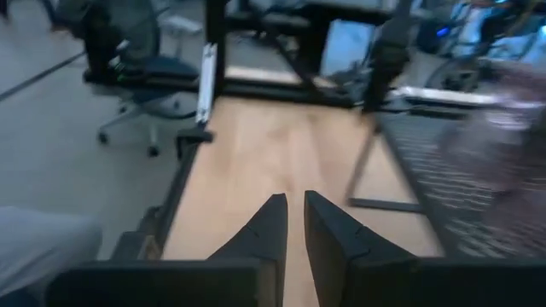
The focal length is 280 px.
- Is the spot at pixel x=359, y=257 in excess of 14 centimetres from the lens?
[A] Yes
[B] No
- B
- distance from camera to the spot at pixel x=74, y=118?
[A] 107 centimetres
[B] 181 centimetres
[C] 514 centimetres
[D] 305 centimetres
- B
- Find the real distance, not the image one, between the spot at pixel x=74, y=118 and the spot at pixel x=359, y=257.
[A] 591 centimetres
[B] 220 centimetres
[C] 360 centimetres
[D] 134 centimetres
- B
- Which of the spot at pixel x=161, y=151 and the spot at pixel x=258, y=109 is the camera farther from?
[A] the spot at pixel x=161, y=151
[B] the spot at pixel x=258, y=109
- A
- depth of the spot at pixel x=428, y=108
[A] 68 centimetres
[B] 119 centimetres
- A
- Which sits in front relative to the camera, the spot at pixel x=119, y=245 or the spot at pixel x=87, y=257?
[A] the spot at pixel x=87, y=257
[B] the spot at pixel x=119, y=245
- B
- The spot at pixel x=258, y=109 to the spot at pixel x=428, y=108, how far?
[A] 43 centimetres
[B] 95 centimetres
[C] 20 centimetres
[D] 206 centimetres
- A
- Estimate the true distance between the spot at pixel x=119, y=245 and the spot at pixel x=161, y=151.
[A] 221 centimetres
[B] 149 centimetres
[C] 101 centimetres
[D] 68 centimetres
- B
